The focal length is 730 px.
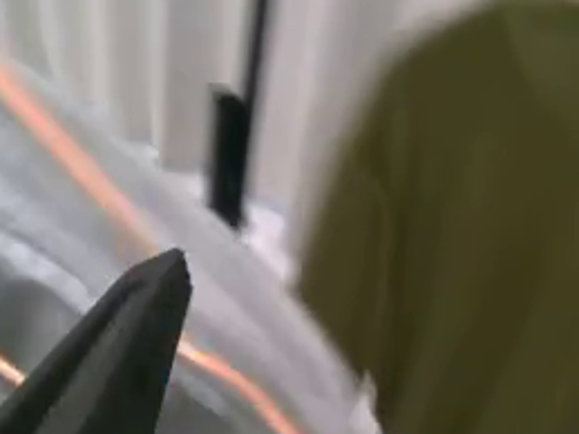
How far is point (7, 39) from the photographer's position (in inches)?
75.82

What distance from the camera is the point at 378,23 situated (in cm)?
132.1

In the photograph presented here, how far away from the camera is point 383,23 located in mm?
1319

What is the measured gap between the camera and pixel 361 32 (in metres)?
1.335

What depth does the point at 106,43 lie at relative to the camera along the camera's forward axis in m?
1.732

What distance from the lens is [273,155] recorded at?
162.8 centimetres

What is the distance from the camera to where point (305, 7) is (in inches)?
54.23

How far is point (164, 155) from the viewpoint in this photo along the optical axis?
5.745 ft

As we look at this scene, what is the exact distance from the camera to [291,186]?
62.63 inches
